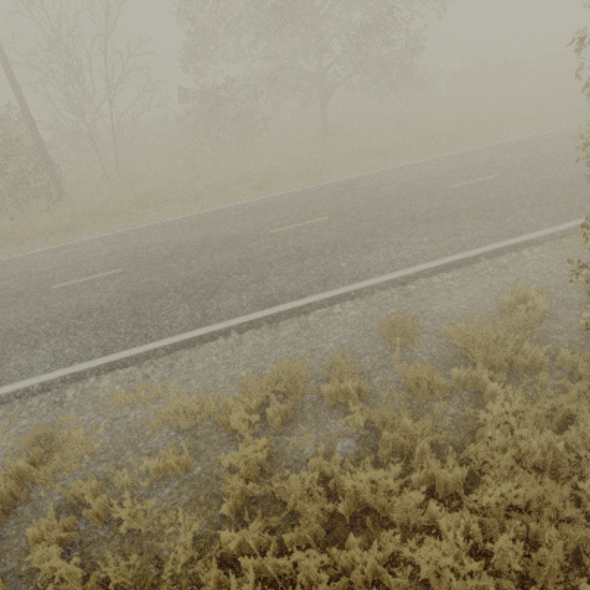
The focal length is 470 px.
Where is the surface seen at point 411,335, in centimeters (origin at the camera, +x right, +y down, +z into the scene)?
(173, 61, 677)

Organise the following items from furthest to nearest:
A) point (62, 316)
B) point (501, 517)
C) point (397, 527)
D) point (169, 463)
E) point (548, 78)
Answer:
point (548, 78) → point (62, 316) → point (169, 463) → point (397, 527) → point (501, 517)

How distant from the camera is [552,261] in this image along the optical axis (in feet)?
28.0

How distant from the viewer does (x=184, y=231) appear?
1292cm

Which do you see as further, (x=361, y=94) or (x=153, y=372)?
(x=361, y=94)

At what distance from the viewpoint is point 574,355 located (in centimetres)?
578

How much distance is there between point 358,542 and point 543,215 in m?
8.58

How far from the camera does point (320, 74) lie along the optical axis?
2096 cm

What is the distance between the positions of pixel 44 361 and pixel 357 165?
1283 cm

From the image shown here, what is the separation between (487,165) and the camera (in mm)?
13834

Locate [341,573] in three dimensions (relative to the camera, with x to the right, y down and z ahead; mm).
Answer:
(433, 2591, 4114)

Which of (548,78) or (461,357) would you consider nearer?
(461,357)

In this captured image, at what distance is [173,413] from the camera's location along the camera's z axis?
6073mm

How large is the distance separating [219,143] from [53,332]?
17319 millimetres

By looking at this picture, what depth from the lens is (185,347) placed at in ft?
26.0

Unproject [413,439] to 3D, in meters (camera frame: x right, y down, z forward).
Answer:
(1.36, 1.67, 5.17)

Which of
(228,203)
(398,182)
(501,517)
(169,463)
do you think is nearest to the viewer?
(501,517)

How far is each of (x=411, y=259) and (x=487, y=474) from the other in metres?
5.30

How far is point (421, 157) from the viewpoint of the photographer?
16.5 m

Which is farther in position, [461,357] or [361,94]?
[361,94]

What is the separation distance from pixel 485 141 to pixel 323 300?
41.7 ft
